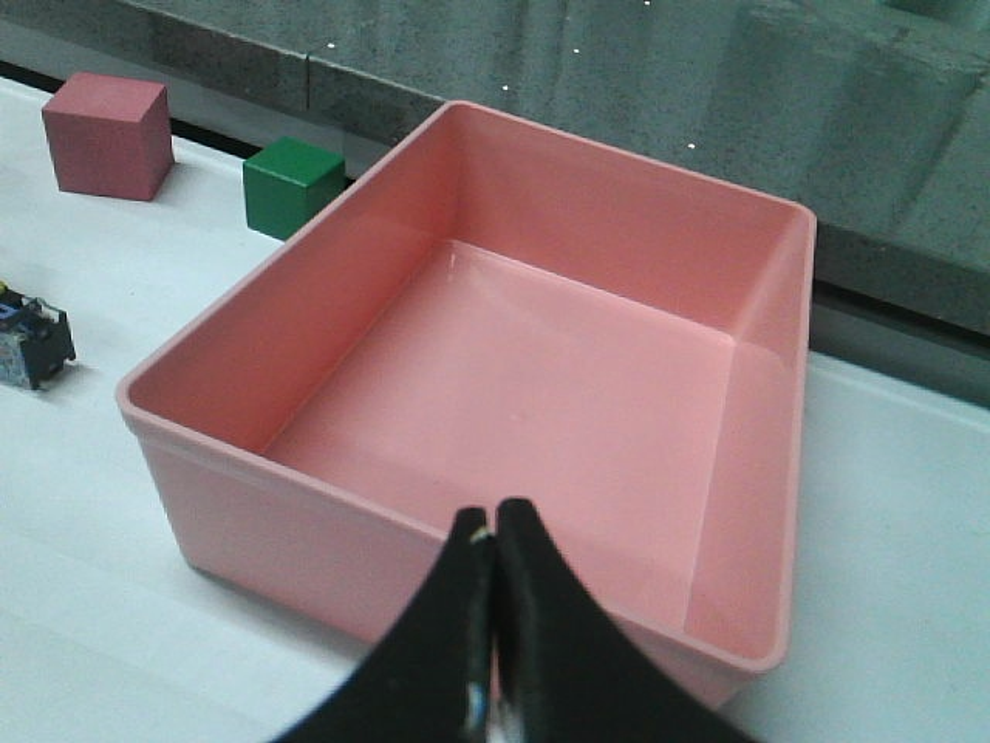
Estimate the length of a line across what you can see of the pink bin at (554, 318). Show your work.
Physical span: about 24.6 cm
Edges: (184, 328), (798, 443)
Span in the image = sqrt((798 - 184)^2 + (443 - 328)^2) = 625 px
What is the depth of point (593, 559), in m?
0.360
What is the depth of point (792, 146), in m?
0.554
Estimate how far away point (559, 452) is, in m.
0.408
